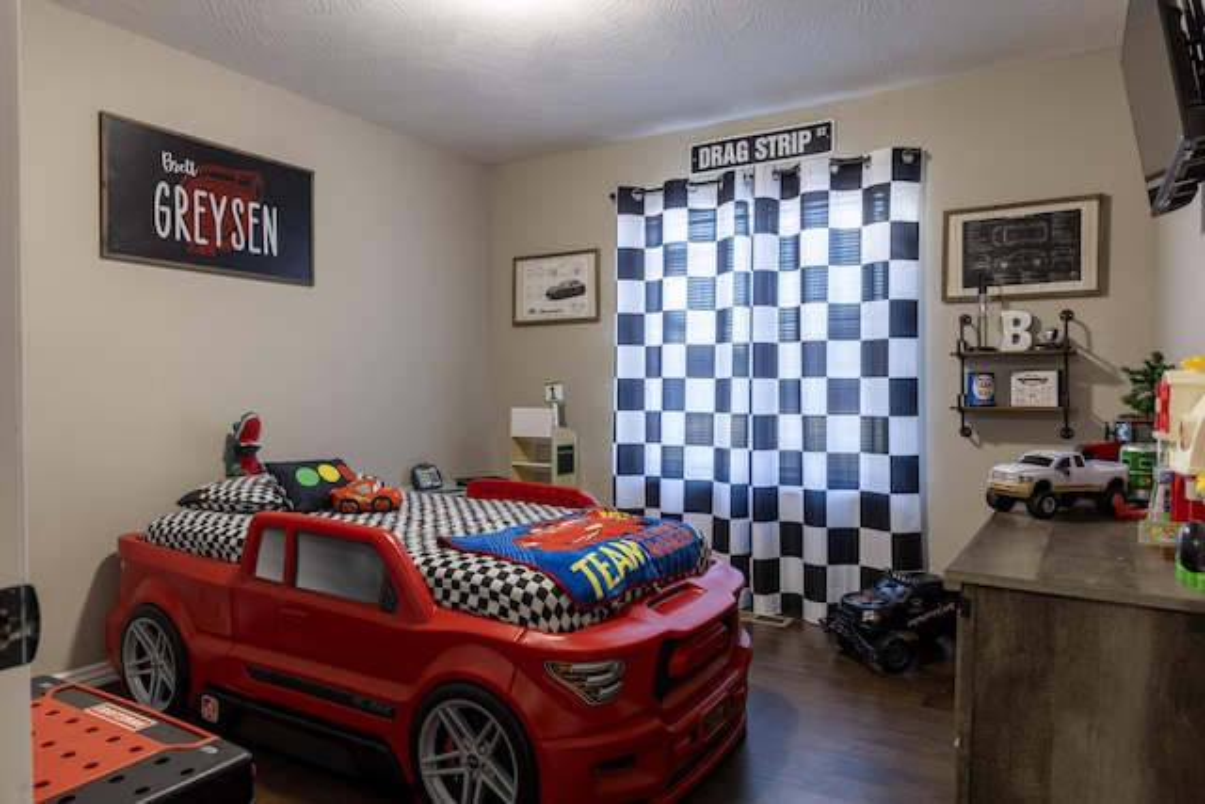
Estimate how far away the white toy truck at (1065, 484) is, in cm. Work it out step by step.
Endpoints: (986, 484), (1127, 484)
Real size ≈ 37.3 cm
Apparent size = 1127 - 986 = 141 px
Focal length ≈ 740 px
Depth = focal length × real size / apparent size = 740 × 37.3 / 141 = 195.8 cm
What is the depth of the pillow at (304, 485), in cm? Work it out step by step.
Endpoints: (275, 479), (356, 475)
Real size ≈ 33.9 cm
Apparent size = √((356 - 275)² + (479 - 475)²) = 81 px
Depth = focal length × real size / apparent size = 740 × 33.9 / 81 = 309.7 cm
